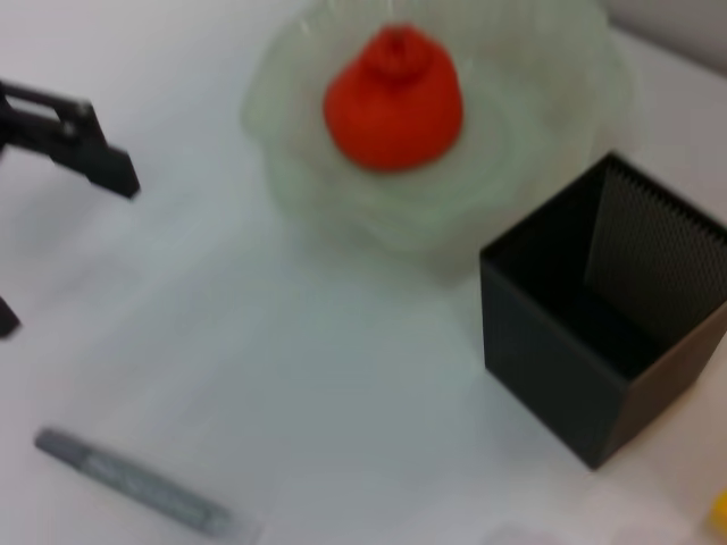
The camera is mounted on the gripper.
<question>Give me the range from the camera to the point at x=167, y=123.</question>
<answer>486 mm</answer>
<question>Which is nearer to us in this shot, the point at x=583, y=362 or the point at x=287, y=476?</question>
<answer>The point at x=583, y=362</answer>
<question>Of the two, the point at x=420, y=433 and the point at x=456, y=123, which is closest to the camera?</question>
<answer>The point at x=420, y=433</answer>
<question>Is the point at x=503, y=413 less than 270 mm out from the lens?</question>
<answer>No</answer>
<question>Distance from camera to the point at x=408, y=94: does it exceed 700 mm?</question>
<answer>No</answer>
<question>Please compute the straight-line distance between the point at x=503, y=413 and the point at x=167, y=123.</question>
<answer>310 mm</answer>
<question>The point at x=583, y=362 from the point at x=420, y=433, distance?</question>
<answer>116 mm</answer>
